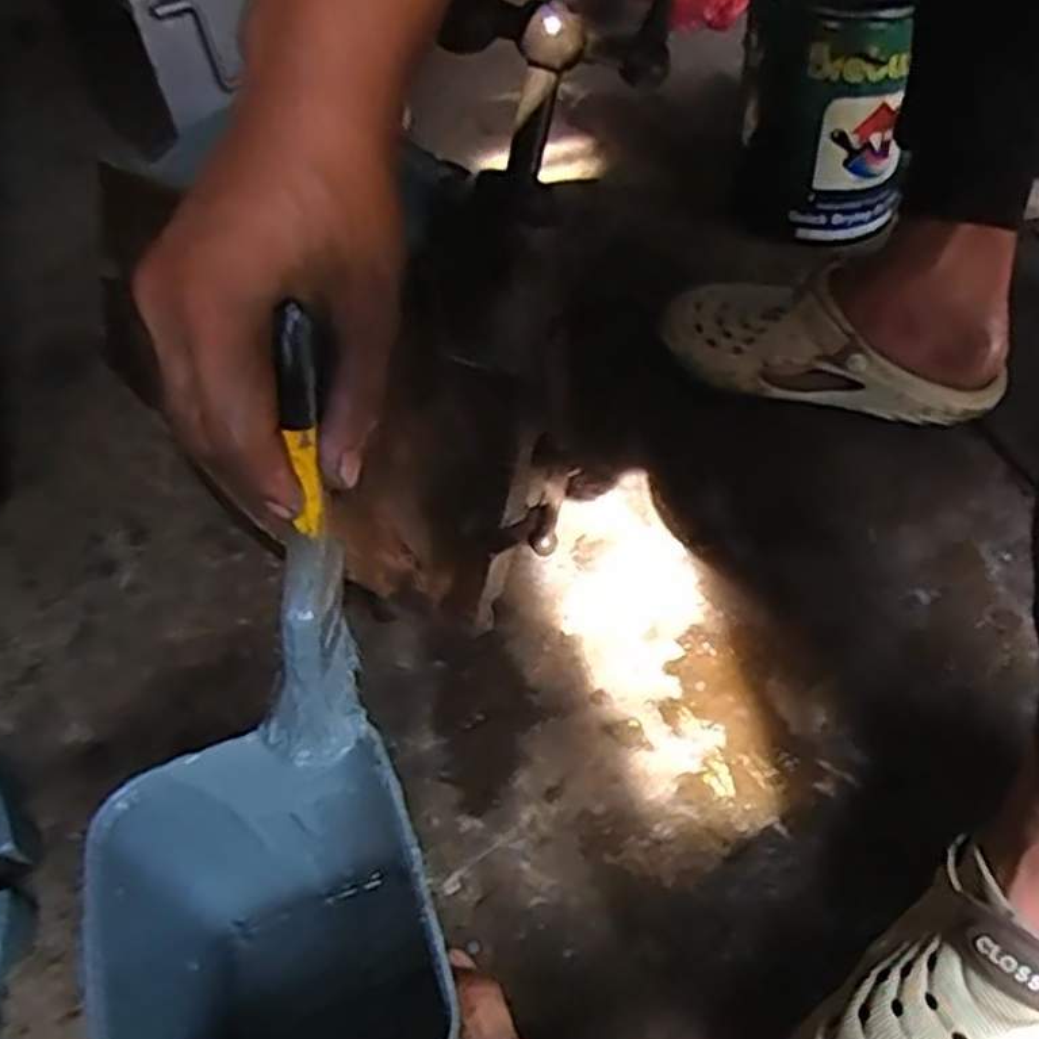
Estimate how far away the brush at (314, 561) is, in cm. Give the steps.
Opposite edges: (308, 314), (293, 762)
Actual size parallel to the image plane ≈ 16.5 cm
Apparent size = √((308 - 293)² + (762 - 314)²) = 448 px
Focal length ≈ 940 px
Distance from the camera = focal length × actual size / apparent size = 940 × 16.5 / 448 = 34.6 cm
